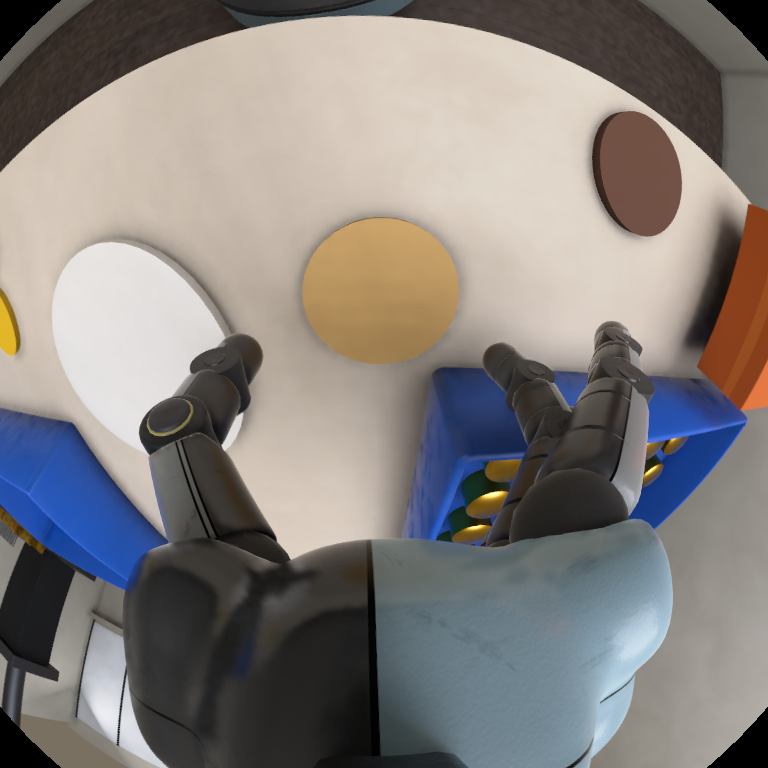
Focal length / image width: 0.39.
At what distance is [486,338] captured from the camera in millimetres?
236

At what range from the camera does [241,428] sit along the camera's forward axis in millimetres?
286

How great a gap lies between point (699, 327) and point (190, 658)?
1.573 feet

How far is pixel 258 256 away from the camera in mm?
189

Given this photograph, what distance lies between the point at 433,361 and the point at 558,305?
0.389 ft

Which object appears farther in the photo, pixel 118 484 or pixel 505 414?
pixel 118 484

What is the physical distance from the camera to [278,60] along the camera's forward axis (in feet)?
0.343

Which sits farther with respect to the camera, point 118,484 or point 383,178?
point 118,484

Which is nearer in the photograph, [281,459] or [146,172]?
[146,172]

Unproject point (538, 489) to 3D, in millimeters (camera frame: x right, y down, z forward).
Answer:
(29, 20, 49)

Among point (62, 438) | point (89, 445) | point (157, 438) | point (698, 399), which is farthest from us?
point (89, 445)

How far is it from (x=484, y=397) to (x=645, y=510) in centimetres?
51.6

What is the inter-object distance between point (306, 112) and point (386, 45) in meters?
0.072

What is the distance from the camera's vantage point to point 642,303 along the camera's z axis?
0.213m

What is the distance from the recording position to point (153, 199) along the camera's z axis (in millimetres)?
150

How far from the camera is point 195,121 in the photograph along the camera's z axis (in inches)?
4.80

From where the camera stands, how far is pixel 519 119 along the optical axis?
5.25 inches

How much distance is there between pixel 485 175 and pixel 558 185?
0.192ft

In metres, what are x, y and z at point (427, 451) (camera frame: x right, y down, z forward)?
(0.038, 0.059, 0.256)

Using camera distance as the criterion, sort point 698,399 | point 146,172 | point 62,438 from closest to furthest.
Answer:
point 146,172 < point 698,399 < point 62,438

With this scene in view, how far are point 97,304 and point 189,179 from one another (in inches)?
5.58

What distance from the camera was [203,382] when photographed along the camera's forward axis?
4.26 inches

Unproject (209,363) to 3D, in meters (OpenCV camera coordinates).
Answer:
(-0.078, -0.009, 0.120)
